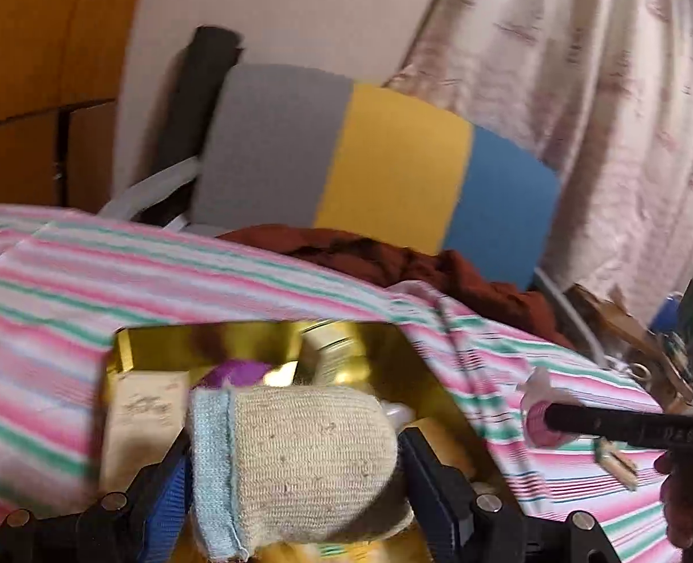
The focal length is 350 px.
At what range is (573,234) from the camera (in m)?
1.045

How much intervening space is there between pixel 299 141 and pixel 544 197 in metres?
0.814

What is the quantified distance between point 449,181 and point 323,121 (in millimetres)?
400

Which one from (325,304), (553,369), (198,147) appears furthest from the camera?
(198,147)

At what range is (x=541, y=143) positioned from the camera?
3.668ft

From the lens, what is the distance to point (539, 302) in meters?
0.646

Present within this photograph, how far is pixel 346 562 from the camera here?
0.158 metres

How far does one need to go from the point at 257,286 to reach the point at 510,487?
360 millimetres

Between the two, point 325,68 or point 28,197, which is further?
point 325,68

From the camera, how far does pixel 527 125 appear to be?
3.616ft

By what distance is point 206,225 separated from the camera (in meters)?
1.004

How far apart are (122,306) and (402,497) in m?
0.355

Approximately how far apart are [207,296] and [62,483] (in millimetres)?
267

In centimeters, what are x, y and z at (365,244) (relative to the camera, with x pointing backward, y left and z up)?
(-76.1, -4.3, 8.0)

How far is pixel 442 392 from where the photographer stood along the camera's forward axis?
0.966ft

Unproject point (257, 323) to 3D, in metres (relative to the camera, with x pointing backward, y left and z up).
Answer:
(-0.295, 0.077, -0.036)

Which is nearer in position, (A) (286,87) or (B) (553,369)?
(B) (553,369)

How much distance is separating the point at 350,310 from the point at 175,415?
0.962 ft

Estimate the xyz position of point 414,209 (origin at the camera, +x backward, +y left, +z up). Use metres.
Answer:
(-1.012, -0.201, 0.213)

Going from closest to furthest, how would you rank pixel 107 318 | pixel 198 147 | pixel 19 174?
pixel 107 318 < pixel 19 174 < pixel 198 147

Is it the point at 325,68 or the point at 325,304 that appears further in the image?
the point at 325,68

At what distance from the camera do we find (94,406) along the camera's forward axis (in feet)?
0.712

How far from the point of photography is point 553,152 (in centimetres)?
108.9
